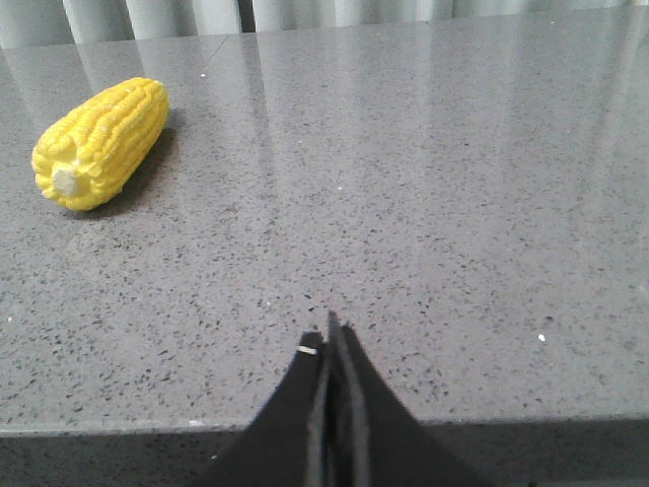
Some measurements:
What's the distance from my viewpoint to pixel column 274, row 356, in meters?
0.195 meters.

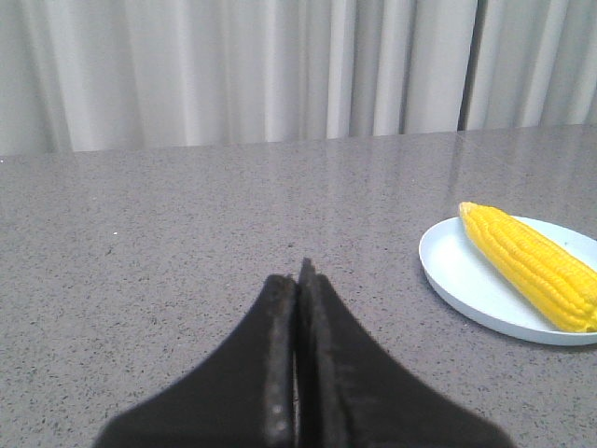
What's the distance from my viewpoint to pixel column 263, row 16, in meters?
0.691 meters.

